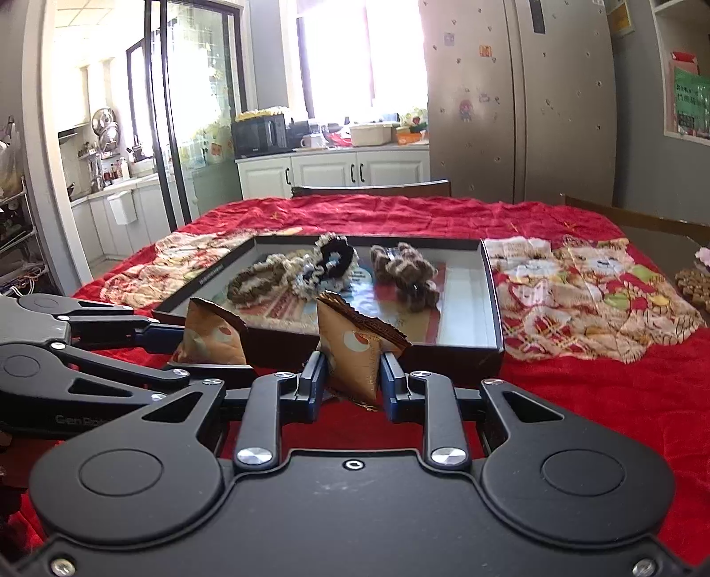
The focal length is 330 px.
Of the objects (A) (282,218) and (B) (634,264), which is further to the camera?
(A) (282,218)

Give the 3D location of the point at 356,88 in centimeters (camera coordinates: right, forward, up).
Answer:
(2.4, 210.7, 137.6)

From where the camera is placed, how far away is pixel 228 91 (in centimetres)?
211.1

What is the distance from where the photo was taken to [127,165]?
9.695 ft

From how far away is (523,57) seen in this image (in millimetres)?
1037

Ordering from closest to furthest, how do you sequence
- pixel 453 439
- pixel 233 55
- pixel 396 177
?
pixel 453 439 → pixel 396 177 → pixel 233 55

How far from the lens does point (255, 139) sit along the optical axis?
2.057 m

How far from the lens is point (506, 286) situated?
34.4cm

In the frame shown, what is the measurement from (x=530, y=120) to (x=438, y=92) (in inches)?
16.71

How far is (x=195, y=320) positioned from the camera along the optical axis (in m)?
0.173

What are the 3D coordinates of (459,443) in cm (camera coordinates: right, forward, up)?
(2.2, 6.0, -3.4)

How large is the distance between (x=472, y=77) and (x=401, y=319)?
133.4 centimetres

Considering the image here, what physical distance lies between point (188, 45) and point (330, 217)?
2.219 meters

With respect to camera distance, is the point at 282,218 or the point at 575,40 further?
the point at 575,40

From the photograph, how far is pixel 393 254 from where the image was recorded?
37.2cm

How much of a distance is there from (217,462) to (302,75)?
2670 millimetres

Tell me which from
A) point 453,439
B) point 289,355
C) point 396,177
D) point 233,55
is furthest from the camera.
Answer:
point 233,55

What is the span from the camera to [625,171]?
107.4 centimetres

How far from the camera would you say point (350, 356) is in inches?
5.08

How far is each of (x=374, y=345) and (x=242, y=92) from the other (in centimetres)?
268.8

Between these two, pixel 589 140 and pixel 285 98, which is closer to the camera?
pixel 589 140

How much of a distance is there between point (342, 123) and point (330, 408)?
228.3cm

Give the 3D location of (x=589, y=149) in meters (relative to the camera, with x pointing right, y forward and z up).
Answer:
(1.053, 1.106, 0.578)
